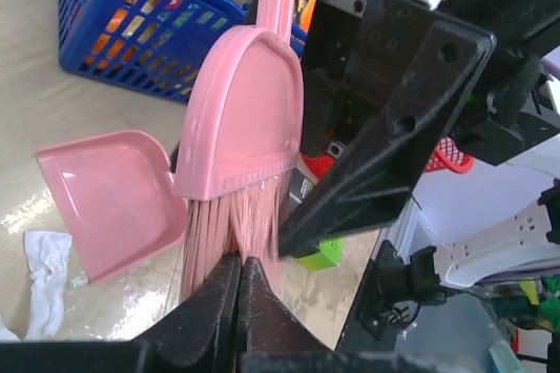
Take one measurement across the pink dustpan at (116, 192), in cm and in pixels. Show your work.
True span ~ 14.1 cm
Edges: (93, 138), (145, 258)
Span in the image = sqrt((145 - 93)**2 + (258 - 138)**2) = 131 px
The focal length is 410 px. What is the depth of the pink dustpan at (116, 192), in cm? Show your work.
Distance from the camera = focal length * true span / span in the image = 410 * 14.1 / 131 = 44.1 cm
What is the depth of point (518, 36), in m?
0.22
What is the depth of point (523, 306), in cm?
105.9
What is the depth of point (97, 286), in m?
0.41
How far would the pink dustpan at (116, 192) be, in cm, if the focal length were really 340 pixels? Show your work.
Distance from the camera = focal length * true span / span in the image = 340 * 14.1 / 131 = 36.6 cm
